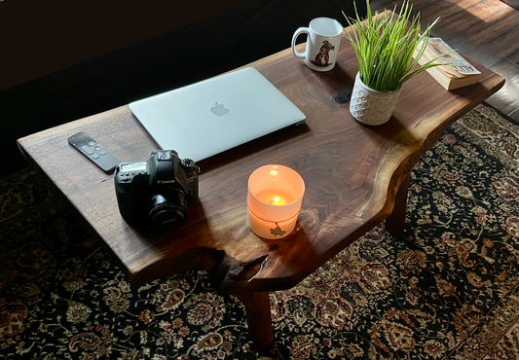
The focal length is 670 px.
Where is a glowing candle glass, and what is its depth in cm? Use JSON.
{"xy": [274, 200], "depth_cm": 120.2}
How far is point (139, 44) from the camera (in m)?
1.72
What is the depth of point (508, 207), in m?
1.82
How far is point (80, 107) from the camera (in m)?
1.73
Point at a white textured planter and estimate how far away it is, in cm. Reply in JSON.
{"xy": [372, 103], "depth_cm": 133.5}
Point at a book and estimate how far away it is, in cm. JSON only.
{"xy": [450, 65], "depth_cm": 146.3}
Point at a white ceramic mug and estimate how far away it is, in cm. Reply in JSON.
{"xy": [320, 43], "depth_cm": 144.0}
